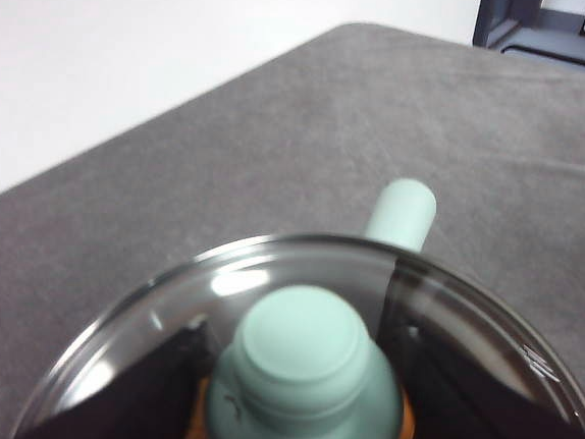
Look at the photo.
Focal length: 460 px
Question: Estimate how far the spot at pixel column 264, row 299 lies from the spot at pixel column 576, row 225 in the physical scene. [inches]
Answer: 15.1 inches

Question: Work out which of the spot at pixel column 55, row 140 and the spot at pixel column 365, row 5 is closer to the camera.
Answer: The spot at pixel column 55, row 140

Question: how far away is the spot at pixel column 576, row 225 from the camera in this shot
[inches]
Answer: 15.7 inches

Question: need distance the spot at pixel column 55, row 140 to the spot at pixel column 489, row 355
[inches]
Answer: 18.9 inches

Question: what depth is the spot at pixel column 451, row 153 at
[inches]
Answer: 19.2 inches

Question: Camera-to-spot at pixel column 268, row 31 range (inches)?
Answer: 26.0 inches

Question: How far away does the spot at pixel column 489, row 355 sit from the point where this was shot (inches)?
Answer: 5.4 inches

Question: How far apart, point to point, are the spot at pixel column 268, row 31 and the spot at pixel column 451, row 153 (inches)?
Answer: 13.0 inches

